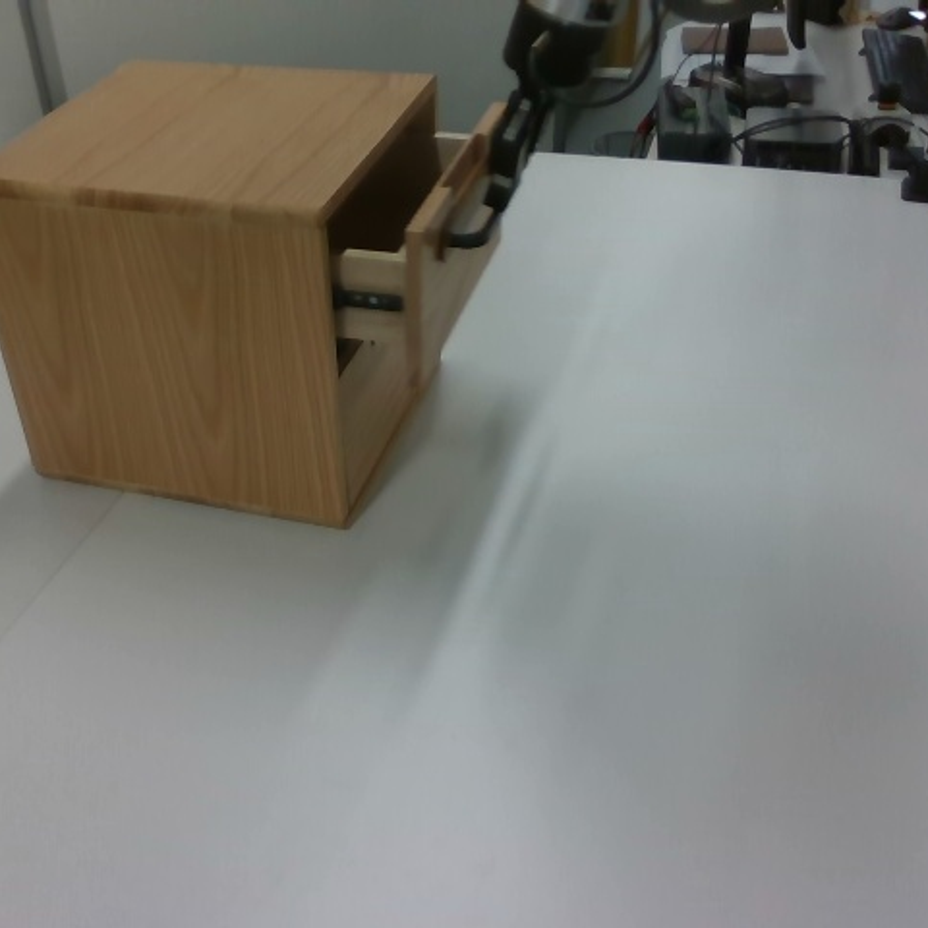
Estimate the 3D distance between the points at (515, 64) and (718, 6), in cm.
19.1
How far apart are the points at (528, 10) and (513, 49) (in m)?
0.031
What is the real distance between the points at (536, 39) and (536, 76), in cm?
2.8
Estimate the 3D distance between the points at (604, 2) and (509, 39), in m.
0.084
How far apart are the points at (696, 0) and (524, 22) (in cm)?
16.8
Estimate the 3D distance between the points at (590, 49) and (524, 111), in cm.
6.8
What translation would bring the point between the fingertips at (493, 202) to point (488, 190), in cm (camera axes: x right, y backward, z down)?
-0.8, 1.9, -0.6
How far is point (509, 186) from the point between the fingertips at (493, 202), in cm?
2.5
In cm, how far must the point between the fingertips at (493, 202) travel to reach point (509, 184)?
2.7
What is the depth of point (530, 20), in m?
0.916
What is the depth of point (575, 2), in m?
0.886
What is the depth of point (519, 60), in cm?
93.7
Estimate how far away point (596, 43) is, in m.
0.924
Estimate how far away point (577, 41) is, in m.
0.913
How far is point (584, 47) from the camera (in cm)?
92.0
